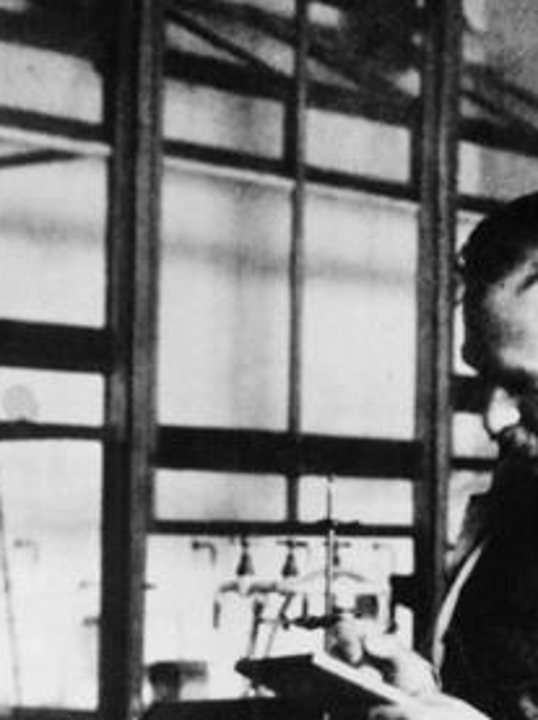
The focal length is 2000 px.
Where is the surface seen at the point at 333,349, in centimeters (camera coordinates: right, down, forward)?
(19, -3, 581)

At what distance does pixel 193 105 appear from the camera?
5.47 metres

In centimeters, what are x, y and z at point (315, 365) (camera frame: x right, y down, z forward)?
(13, 2, 573)

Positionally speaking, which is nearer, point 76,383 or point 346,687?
point 346,687

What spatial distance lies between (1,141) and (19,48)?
25 cm

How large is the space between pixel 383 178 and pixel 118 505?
1430 millimetres

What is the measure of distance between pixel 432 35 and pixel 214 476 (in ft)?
5.10

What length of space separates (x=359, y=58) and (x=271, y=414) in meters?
1.10

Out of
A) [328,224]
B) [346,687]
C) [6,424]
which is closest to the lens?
[346,687]

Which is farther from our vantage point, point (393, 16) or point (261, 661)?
point (393, 16)

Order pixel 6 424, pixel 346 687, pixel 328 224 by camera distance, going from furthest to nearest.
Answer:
pixel 328 224, pixel 6 424, pixel 346 687

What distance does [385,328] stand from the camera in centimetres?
598

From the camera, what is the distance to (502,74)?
20.8 ft

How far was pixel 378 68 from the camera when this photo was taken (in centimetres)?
596

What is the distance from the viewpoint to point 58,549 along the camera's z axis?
5112 millimetres

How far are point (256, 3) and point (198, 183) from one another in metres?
0.55

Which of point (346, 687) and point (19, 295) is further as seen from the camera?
point (19, 295)

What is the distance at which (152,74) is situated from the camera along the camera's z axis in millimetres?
5218

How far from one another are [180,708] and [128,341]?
2.00 m

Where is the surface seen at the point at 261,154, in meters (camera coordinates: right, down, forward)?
(-0.02, -0.57, 5.60)

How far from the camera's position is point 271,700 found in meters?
3.24

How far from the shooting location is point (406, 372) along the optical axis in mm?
6011

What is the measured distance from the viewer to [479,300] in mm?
1937
